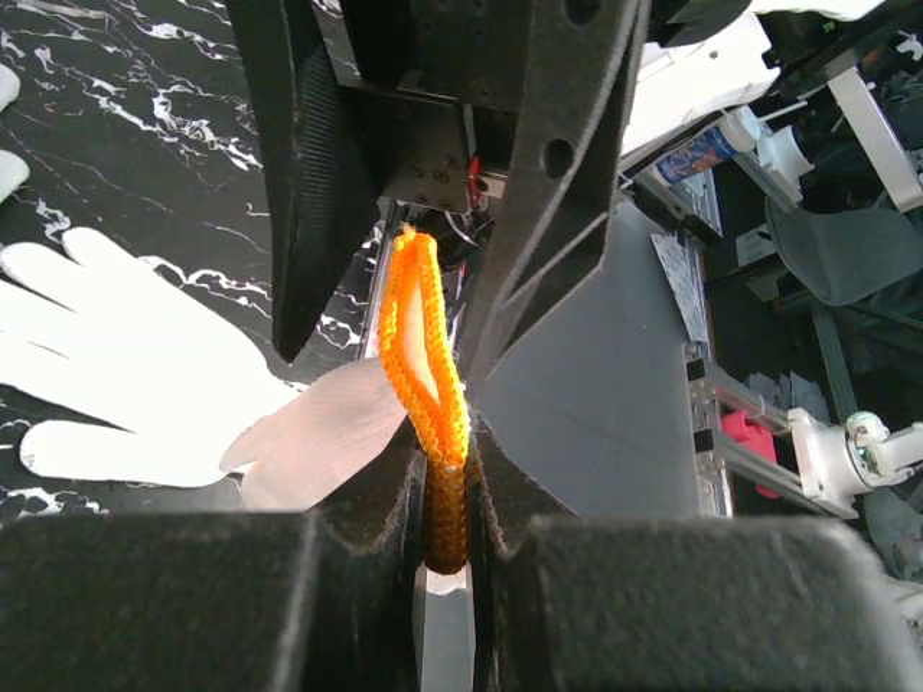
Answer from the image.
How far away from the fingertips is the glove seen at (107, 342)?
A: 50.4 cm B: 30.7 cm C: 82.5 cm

B

